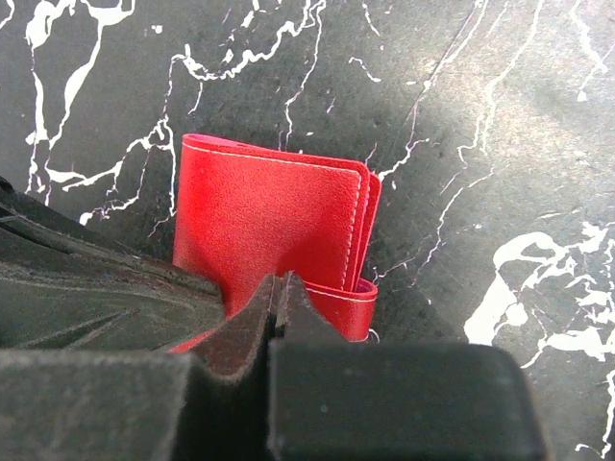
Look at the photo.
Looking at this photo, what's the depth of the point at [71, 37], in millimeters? Approx. 174 millimeters
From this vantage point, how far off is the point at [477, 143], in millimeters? Approx. 143 millimeters
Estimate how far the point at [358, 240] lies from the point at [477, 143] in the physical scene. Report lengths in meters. Approx. 0.052 meters
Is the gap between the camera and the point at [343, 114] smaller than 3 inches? Nope
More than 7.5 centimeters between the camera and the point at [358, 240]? Yep
